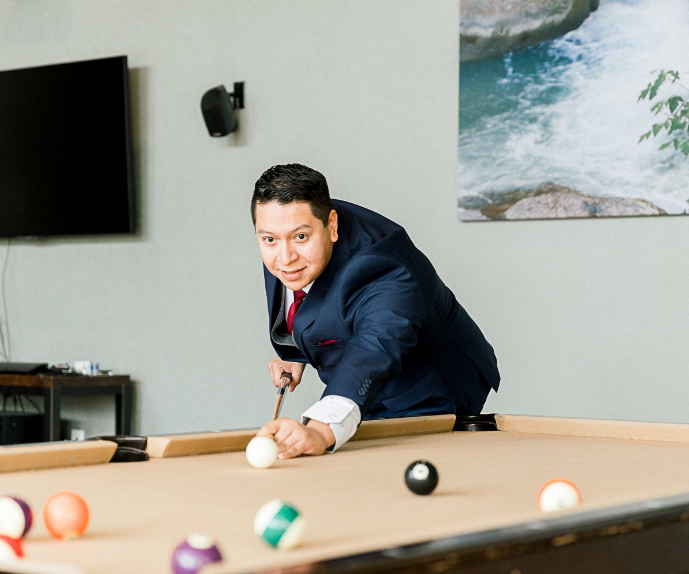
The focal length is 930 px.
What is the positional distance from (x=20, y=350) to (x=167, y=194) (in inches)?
52.3

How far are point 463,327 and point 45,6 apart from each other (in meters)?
3.55

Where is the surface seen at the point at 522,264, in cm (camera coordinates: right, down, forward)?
(70, -9, 365)

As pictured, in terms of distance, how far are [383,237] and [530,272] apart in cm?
140

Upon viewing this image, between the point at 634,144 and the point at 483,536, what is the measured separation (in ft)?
8.85

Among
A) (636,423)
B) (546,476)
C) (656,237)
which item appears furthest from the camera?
(656,237)

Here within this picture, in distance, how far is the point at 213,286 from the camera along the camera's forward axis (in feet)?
14.7

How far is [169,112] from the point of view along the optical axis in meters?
4.64

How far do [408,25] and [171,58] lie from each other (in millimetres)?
1323

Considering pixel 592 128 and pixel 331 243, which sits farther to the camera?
pixel 592 128

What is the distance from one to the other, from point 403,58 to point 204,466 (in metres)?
2.64

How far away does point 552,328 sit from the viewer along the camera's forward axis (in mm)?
3600

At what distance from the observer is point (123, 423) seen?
4645 millimetres

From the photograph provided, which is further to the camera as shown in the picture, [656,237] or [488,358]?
[656,237]

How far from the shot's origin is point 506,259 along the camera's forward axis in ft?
12.1

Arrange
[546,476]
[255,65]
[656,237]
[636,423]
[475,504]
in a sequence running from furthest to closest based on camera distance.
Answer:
[255,65], [656,237], [636,423], [546,476], [475,504]

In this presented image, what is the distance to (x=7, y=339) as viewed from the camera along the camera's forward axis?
17.1 ft

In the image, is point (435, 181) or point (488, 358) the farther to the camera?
point (435, 181)

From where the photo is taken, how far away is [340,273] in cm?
234

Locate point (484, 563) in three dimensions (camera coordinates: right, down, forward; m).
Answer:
(0.14, 0.27, 0.91)

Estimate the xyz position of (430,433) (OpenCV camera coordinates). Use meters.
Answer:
(0.21, 0.36, 2.33)

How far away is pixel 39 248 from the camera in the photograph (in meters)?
5.11

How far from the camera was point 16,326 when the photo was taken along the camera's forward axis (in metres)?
5.18
